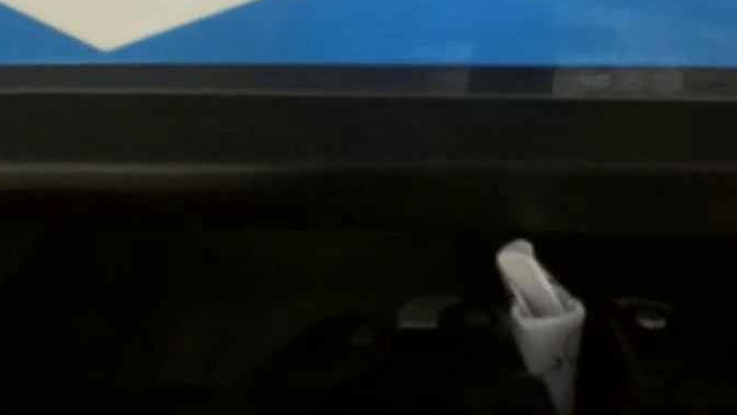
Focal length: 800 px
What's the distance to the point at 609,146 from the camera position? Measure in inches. 5.3 in
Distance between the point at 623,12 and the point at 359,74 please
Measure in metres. 0.052 m
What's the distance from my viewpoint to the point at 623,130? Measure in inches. 5.4 in
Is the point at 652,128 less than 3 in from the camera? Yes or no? no
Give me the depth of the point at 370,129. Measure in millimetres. 140 mm
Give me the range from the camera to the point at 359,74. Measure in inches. 5.8 in
